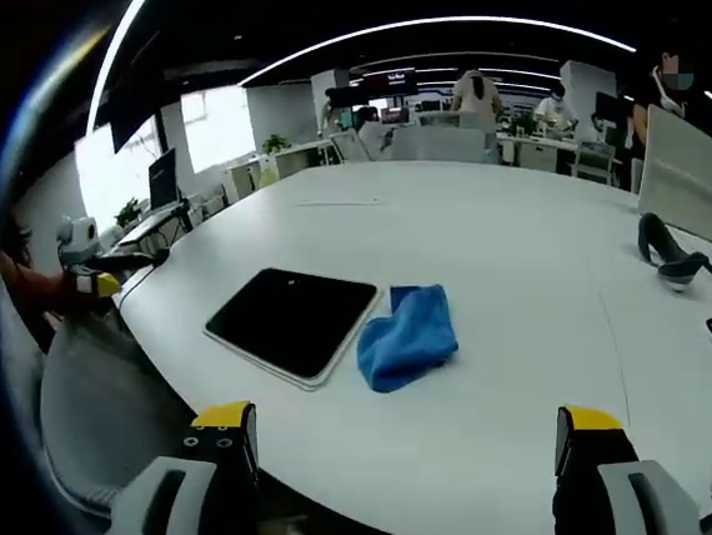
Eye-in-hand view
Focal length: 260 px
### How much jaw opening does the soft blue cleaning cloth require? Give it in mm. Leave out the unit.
98

